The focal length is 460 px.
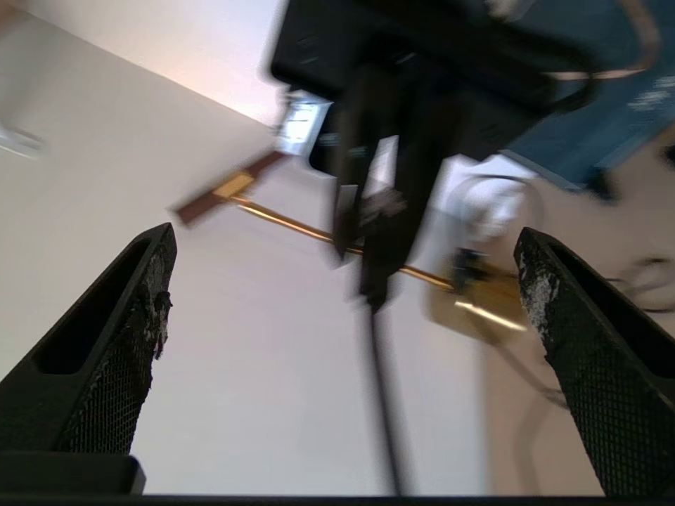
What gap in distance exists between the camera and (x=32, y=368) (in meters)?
0.073

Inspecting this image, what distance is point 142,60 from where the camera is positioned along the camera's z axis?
0.751 metres

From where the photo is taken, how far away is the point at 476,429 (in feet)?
2.166

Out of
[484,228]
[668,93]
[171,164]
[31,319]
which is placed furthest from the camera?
[484,228]

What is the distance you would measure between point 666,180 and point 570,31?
21.0 cm

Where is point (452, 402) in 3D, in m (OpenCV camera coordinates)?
(0.163, 0.215, 0.669)

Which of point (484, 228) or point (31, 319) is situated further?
point (484, 228)

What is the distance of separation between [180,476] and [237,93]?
595 mm

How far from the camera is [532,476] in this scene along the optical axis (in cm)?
56.4

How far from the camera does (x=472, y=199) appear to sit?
0.874 m

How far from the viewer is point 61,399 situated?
0.068m

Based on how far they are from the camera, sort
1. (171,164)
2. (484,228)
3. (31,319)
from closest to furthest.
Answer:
(31,319) → (171,164) → (484,228)

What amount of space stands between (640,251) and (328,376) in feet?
1.327

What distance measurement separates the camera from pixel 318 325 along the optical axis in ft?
2.115

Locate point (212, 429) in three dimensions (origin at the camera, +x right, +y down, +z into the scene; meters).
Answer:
(-0.142, 0.199, 0.504)

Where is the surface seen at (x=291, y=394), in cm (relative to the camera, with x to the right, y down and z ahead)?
(-5.9, 17.7, 57.0)

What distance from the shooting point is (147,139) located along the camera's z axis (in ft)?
2.248

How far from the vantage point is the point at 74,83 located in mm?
684

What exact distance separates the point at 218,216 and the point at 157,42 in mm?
310

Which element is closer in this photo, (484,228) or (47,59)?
(47,59)

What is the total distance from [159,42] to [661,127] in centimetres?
73.0

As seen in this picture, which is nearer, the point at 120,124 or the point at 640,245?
the point at 640,245

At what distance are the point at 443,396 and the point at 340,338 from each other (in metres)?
0.172
